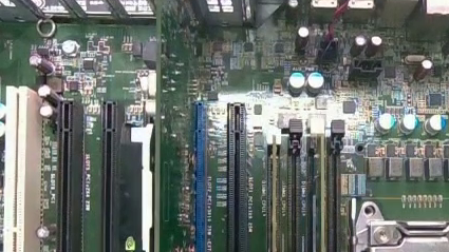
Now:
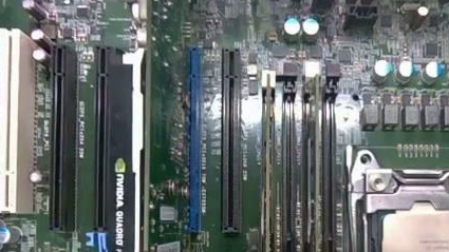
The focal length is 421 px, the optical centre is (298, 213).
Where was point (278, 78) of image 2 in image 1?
[283, 132]
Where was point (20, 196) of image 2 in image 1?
[27, 251]
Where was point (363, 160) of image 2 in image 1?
[368, 211]
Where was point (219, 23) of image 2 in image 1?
[224, 75]
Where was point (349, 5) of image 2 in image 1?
[353, 58]
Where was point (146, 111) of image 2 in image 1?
[155, 187]
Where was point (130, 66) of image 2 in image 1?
[139, 145]
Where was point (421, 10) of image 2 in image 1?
[425, 63]
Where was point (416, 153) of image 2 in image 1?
[420, 203]
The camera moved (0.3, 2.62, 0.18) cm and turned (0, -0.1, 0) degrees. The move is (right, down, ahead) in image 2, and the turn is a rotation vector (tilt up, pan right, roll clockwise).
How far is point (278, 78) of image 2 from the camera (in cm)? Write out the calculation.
Match in image 1: (283, 132)
Lens distortion: small
Without the rotation = (283, 132) rotated by (0, 0.1, 0) degrees = (284, 132)
Shift in y = 132 − 78 = 54 px
Pixels from centre = 132 − 213 = -81 px
Depth = (focal length × move down − pixels from centre × move ahead) ÷ shift = (421 × 2.62 − (-81) × 0.18) ÷ 54 = (1103.02 − (-14.58)) ÷ 54 = 1117.6 ÷ 54 = 20.7 cm
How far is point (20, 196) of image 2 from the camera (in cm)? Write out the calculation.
Match in image 1: (27, 251)
Lens distortion: small
Without the rotation = (27, 251) rotated by (0, 0.1, 0) degrees = (28, 251)
Shift in y = 251 − 196 = 55 px
Pixels from centre = 251 − 213 = 38 px
Depth = (focal length × move down − pixels from centre × move ahead) ÷ shift = (421 × 2.62 − 38 × 0.18) ÷ 55 = (1103.02 − 6.84) ÷ 55 = 1096.18 ÷ 55 = 19.9 cm
